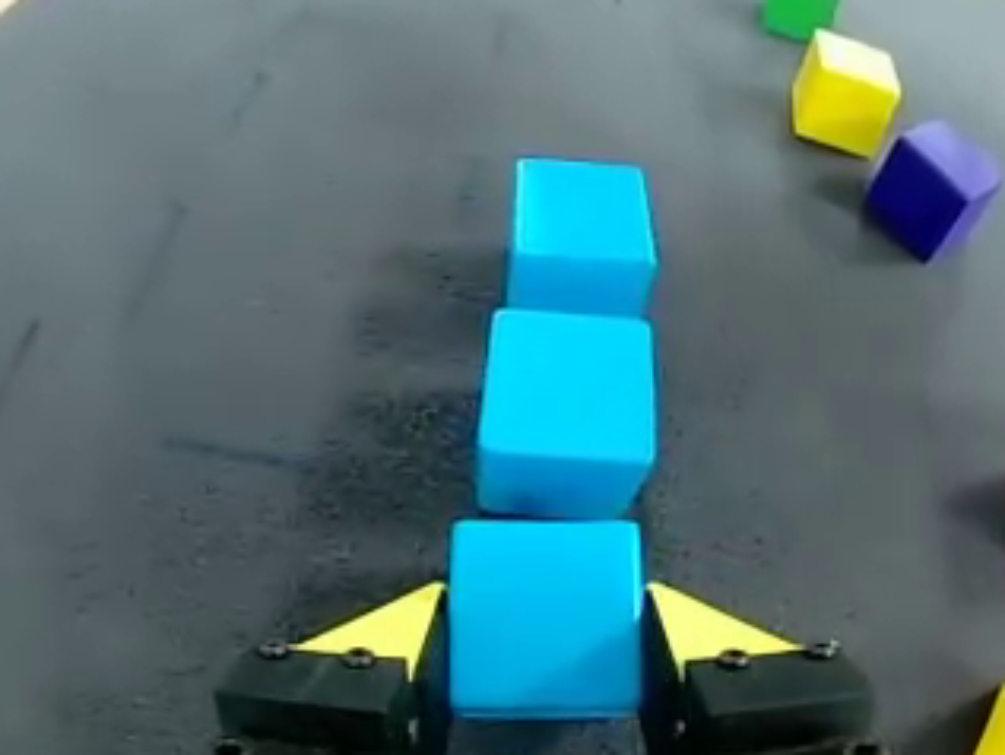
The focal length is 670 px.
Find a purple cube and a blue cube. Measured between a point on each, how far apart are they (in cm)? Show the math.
Purple cube: pixel (933, 191), depth: about 17.4 cm
Blue cube: pixel (565, 423), depth: about 11.4 cm
Difference across the image: about 12.8 cm
Depth difference = 17.4 - 11.4 = 6.0 cm
Distance = sqrt(difference across the image^2 + depth difference^2) = sqrt(12.8^2 + 6.0^2) = 14.1 cm
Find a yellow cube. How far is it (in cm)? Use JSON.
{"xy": [848, 90], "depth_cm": 19.8}
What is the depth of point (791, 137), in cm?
21.7
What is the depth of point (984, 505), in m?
0.142
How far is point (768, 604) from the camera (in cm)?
12.6
